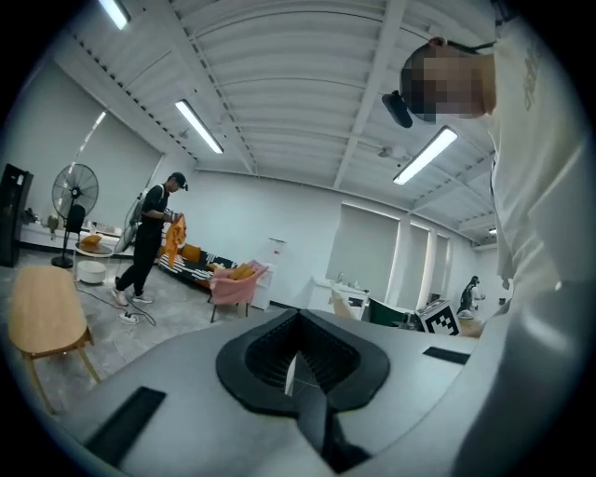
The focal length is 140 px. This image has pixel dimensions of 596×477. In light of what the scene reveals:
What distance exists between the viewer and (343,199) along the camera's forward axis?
3124 mm

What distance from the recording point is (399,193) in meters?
2.602

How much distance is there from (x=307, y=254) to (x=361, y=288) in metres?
1.416

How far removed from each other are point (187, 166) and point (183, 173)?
0.791ft

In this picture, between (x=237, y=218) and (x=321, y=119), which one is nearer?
(x=321, y=119)

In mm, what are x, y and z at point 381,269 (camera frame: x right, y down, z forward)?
(1887, 703, 2889)

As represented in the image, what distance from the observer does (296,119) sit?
164.4 cm

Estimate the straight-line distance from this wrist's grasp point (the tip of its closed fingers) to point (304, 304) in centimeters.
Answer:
300.6

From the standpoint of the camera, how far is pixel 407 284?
2.812 meters

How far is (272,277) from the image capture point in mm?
2539

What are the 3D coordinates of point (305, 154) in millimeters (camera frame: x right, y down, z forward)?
(136, -1578, 2368)

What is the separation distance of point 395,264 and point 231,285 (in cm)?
338.3

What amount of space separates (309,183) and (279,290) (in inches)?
94.78

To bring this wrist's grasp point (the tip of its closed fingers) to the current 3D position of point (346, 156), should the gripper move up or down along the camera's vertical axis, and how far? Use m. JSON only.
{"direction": "up", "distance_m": 1.317}

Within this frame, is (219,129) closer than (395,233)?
Yes

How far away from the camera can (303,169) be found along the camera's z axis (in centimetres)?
286.2

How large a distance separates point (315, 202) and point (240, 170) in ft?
6.646

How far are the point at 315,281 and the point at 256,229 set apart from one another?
5.630ft

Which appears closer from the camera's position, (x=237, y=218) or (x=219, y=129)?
(x=219, y=129)

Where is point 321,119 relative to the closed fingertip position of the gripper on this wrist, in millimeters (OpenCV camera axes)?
(307, -1677, 1442)

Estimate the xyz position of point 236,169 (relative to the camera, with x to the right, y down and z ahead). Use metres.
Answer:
(-1.588, -1.780, 3.174)

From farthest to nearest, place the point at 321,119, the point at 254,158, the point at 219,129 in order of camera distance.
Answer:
the point at 254,158 > the point at 219,129 > the point at 321,119

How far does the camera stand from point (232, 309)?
6.904ft

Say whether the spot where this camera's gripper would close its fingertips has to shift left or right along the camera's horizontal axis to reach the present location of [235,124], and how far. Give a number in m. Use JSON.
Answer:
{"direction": "left", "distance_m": 1.045}

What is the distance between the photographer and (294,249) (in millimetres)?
2989

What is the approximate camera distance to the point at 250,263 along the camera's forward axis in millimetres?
2436

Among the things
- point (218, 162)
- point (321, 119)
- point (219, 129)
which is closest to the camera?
point (321, 119)
